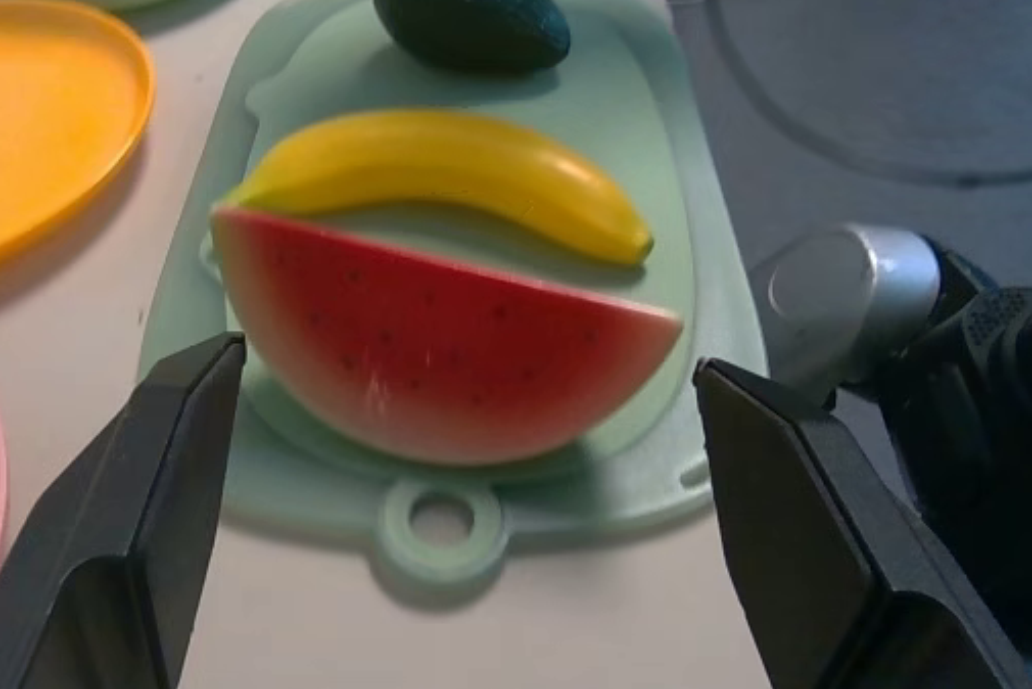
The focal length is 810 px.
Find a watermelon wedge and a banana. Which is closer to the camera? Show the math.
Watermelon wedge: at (432, 358), depth ≈ 22.4 cm
Banana: at (487, 164), depth ≈ 31.2 cm
Compare the depths: 22.4 < 31.2
Closer: watermelon wedge
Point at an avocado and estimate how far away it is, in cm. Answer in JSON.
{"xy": [458, 3], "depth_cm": 37.1}
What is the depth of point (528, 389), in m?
0.22
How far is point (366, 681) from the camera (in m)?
0.22
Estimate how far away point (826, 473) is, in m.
0.09
